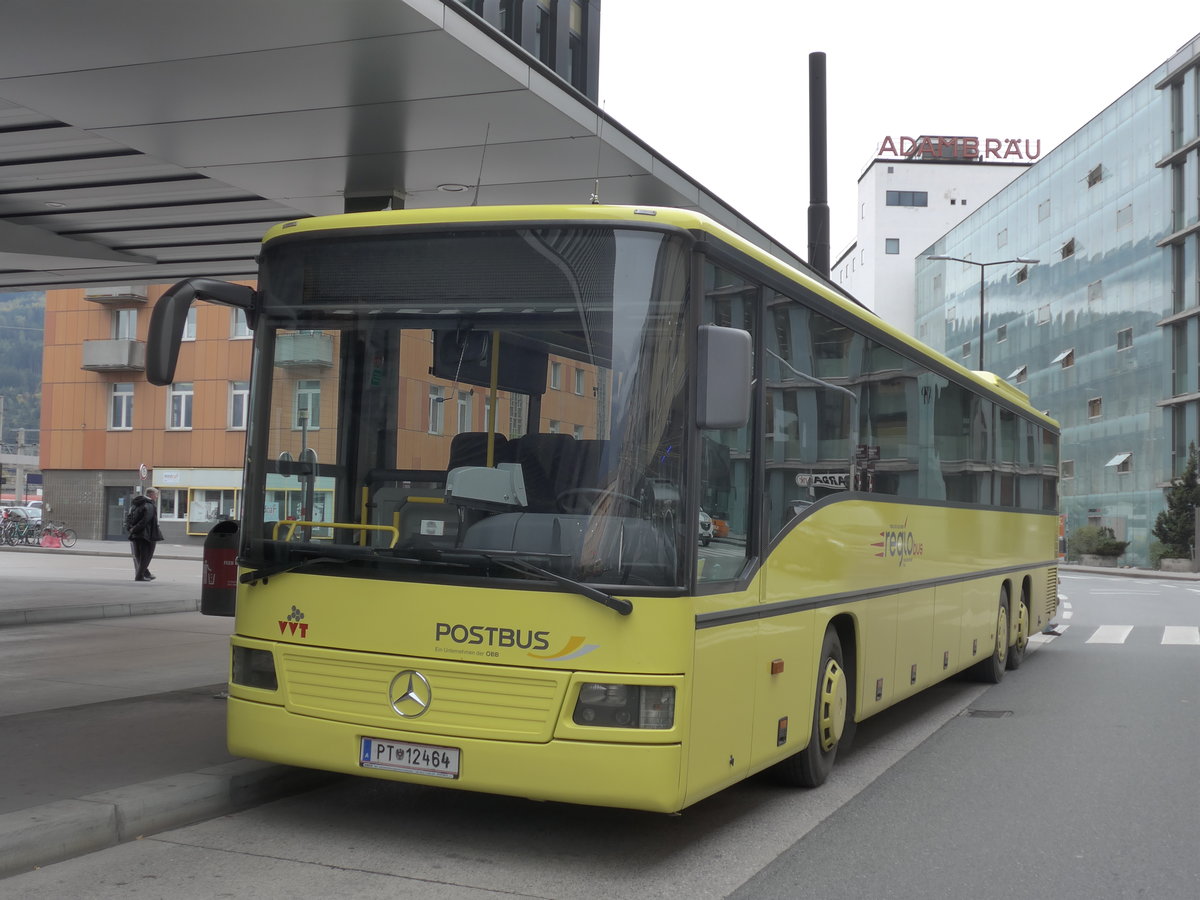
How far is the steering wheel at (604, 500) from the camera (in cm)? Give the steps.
Edge pixels: (558, 502), (641, 503)
Physical size ≈ 36.3 cm
Size in pixels = √((641 - 558)² + (503 - 502)²) = 83 px
Focal length ≈ 1320 px
Depth = focal length × physical size / size in pixels = 1320 × 36.3 / 83 = 577.3 cm
